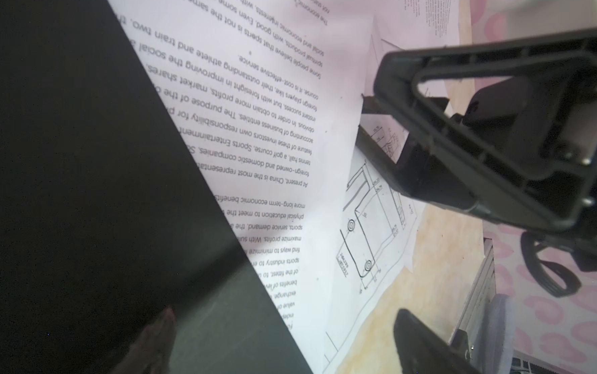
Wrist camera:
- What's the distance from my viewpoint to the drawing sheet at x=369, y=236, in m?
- 0.189 m
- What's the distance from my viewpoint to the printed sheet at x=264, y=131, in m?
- 0.120 m
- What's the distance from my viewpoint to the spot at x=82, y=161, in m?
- 0.069 m
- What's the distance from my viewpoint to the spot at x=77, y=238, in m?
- 0.069 m
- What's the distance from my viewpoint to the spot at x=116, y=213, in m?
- 0.076 m
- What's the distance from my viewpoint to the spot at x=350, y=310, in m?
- 0.176 m
